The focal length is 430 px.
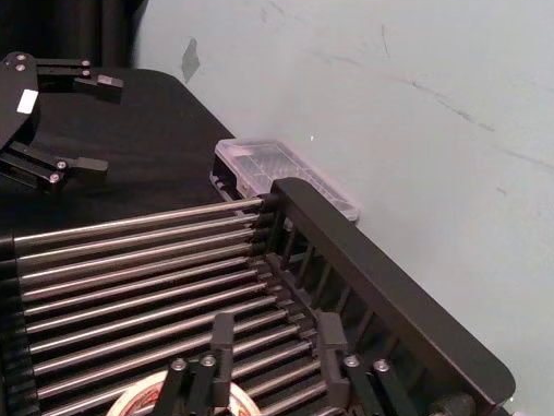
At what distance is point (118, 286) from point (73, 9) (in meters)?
0.768

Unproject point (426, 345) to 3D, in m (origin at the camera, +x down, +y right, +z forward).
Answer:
(0.079, 0.086, 0.249)

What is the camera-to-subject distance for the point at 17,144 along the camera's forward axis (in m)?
0.259

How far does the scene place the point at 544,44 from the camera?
269mm

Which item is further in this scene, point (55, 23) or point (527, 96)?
point (55, 23)

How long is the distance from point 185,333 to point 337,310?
0.111 m

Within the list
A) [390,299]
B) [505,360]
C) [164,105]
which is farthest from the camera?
[164,105]

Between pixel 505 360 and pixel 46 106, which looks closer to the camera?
pixel 505 360

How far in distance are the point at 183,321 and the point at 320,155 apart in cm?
24.5

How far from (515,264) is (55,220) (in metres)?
0.384

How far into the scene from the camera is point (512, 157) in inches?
11.66

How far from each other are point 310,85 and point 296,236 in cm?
19.8

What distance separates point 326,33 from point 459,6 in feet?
0.501

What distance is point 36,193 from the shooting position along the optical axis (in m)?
0.417

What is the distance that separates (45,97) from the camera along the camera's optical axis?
23.70 inches

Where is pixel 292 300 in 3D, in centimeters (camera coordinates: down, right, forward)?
(7.7, 1.3, 35.7)

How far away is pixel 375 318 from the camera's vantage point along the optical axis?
0.284 meters

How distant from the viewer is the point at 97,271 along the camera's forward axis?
304mm

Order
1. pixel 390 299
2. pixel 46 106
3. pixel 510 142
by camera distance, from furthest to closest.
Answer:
pixel 46 106 > pixel 510 142 > pixel 390 299

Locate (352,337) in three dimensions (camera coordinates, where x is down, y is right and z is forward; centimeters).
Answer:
(9.3, 5.4, 31.0)

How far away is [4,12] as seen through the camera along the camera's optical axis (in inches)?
31.56

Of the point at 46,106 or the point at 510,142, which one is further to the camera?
the point at 46,106

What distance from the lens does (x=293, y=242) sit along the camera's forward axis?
359 mm
